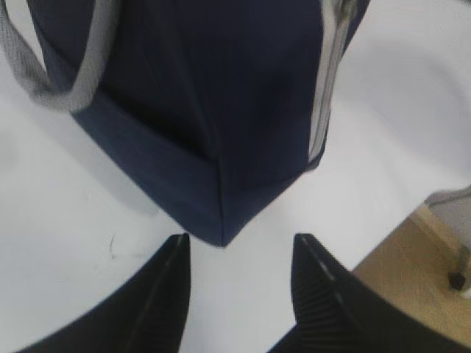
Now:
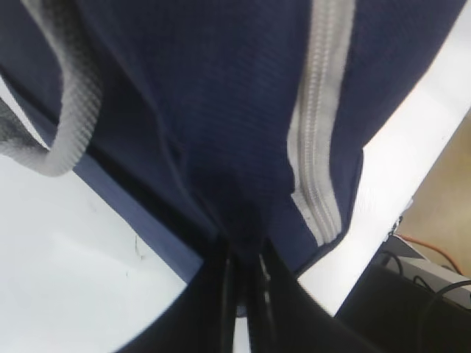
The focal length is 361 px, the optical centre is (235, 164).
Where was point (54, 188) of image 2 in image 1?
[56, 168]
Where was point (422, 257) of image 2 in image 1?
hidden
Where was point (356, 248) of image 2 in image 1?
hidden
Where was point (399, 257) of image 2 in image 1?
hidden
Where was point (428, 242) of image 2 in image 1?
hidden
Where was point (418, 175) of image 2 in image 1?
[360, 249]
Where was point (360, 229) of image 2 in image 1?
hidden
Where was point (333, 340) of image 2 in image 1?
on the gripper
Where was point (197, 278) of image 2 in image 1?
on the gripper
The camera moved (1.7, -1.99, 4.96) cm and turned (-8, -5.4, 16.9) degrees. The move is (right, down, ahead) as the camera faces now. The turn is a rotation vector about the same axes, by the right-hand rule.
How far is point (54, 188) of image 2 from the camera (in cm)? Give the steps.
Match in image 1: (56, 168)
Lens distortion: small
Without the rotation = (56, 168) rotated by (8, 5.4, -16.9) degrees = (98, 164)
Shift in x = 98 - 54 = 44 px
Pixels from centre = 98 - 235 = -137 px
Depth = (focal length × move right - pixels from centre × move ahead) / shift = (361 × 1.7 - (-137) × 4.96) / 44 = (613.7 - (-679.52)) / 44 = 1293.22 / 44 = 29.4 cm
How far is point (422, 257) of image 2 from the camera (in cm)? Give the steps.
Match in image 1: hidden, so can't triangulate
Estimated depth ≈ 93.5 cm
